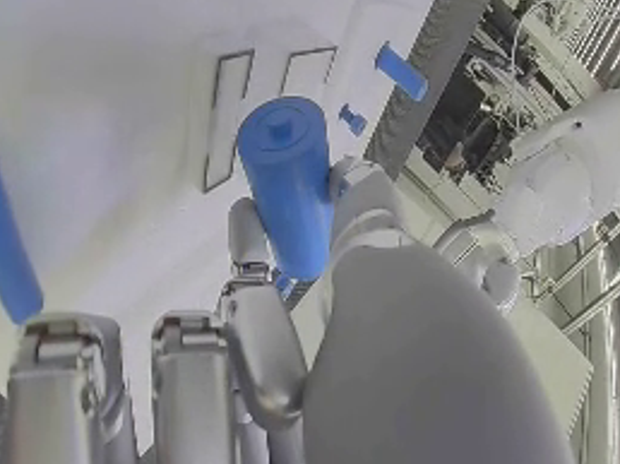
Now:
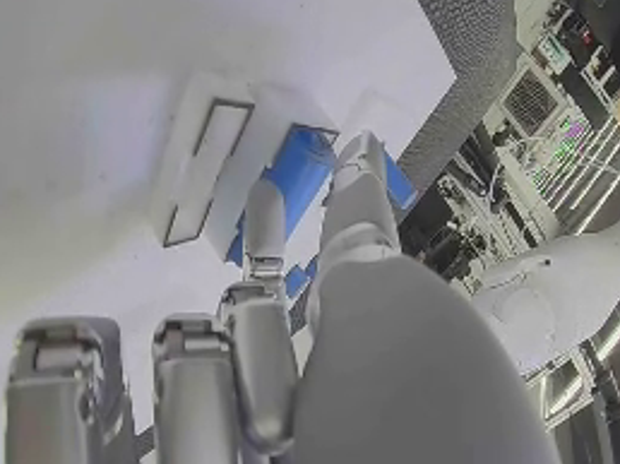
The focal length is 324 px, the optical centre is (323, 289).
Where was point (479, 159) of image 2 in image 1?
[503, 34]
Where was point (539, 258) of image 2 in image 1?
[570, 121]
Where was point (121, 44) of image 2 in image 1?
[134, 45]
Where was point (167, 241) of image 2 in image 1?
[205, 188]
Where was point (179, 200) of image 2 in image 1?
[208, 150]
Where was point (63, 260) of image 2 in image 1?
[123, 230]
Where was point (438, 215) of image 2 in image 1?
[470, 99]
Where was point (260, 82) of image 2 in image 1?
[256, 28]
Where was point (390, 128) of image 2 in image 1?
[392, 27]
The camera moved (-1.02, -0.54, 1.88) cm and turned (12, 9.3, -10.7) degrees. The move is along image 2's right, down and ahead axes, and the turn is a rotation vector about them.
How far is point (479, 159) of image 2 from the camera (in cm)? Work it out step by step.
Match in image 1: (503, 34)
Lens distortion: too large to triangulate
Depth ≈ 69.9 cm
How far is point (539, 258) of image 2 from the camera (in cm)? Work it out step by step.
Match in image 1: (570, 121)
Lens distortion: too large to triangulate
Depth ≈ 33.1 cm
